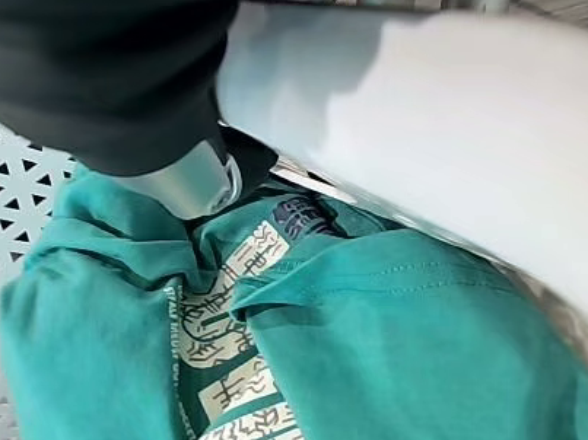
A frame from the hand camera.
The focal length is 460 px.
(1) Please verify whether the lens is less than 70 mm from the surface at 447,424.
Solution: no
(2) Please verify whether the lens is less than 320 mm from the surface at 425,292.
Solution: yes
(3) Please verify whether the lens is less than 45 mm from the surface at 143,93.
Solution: no
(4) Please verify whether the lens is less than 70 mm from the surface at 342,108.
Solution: no
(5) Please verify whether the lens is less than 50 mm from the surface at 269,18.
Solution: no
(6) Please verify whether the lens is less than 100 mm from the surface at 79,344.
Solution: no
